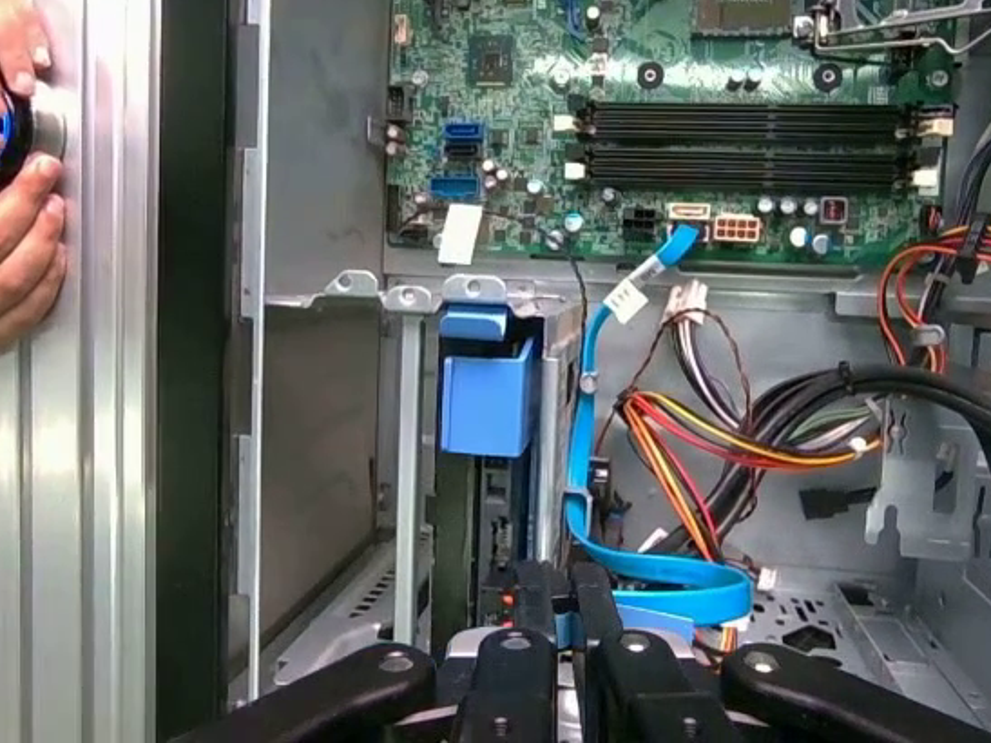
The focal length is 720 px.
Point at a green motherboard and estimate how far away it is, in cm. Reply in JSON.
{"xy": [607, 80], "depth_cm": 32.1}
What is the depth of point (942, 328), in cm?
28.6
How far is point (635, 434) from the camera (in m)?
0.284
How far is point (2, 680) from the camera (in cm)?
40.7
